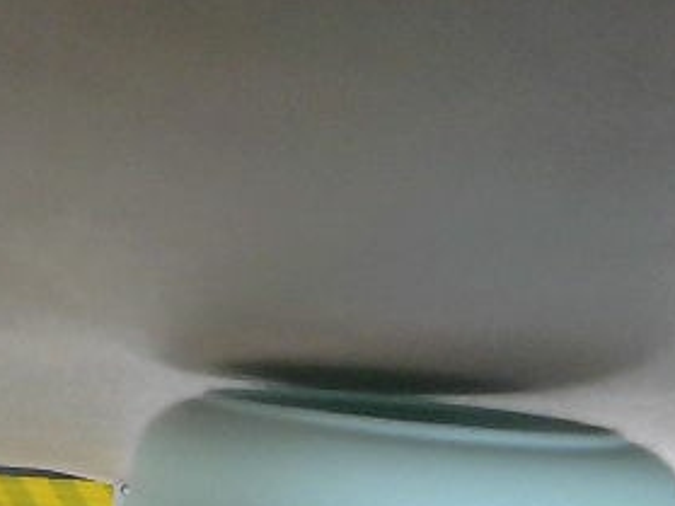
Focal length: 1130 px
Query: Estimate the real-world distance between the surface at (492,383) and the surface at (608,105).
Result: approx. 0.072 meters
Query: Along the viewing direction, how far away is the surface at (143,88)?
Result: approx. 0.047 meters
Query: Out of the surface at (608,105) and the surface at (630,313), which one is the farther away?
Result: the surface at (630,313)
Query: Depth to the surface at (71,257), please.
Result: approx. 0.077 meters
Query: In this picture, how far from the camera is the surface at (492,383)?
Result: approx. 0.117 meters
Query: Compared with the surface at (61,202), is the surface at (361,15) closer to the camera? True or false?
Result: true
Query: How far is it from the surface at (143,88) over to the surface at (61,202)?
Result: approx. 0.019 meters
